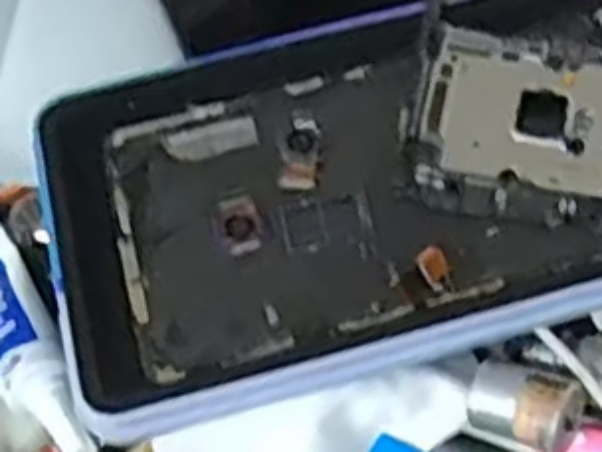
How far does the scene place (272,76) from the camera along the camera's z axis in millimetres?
318

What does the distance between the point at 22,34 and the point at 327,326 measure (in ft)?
0.466

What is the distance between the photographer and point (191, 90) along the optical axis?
319mm

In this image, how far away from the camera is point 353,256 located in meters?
0.292

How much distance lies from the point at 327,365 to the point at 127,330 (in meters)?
0.052

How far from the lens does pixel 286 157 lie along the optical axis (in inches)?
11.95

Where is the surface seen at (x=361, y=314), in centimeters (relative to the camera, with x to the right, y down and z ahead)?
(1.6, 2.2, 28.4)

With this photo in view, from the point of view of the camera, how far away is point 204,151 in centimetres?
31.2

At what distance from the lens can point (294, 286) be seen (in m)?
0.291

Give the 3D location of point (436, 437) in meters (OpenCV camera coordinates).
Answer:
(0.035, 0.055, 0.289)

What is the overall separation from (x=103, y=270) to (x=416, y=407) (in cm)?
8.8

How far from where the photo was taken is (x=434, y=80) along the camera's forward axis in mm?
307

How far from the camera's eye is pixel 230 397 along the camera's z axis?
280 mm

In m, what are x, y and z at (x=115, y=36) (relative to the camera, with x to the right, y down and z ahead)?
(-0.057, -0.059, 0.355)

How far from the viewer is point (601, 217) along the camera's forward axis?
0.288 m
